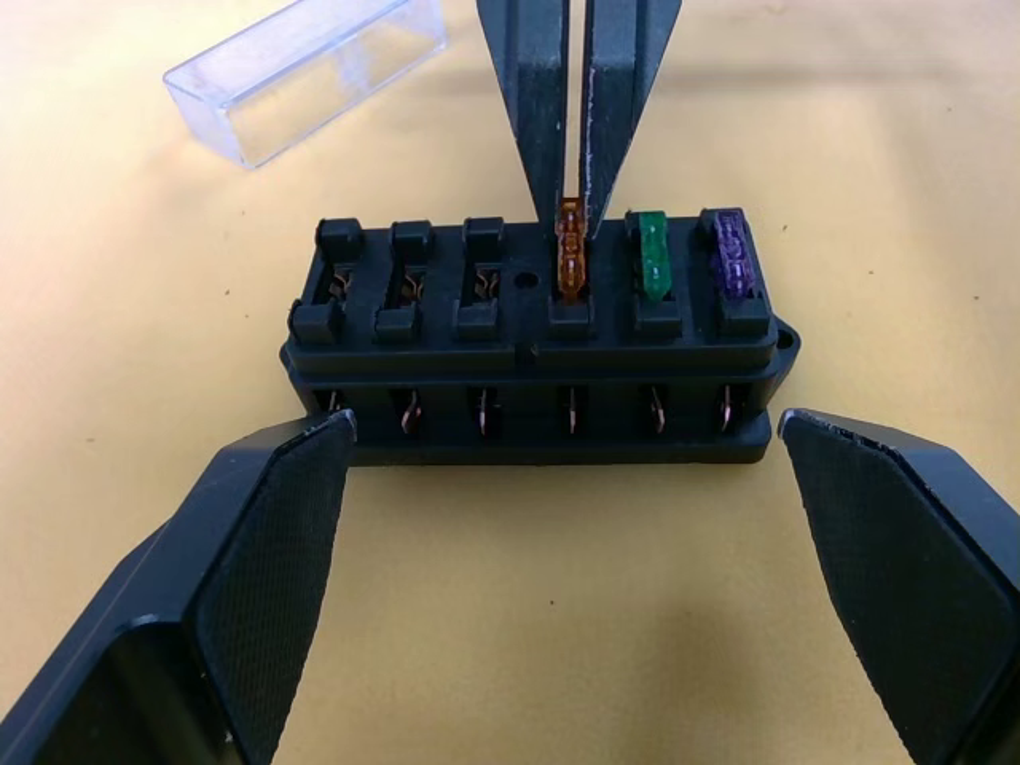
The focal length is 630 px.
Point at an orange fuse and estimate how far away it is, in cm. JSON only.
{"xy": [569, 266], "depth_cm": 11.1}
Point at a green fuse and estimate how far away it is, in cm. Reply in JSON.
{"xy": [647, 257], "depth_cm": 11.1}
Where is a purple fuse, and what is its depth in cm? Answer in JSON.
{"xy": [727, 254], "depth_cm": 11.1}
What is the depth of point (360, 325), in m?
0.118
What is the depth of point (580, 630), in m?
0.108
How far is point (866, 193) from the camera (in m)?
0.162
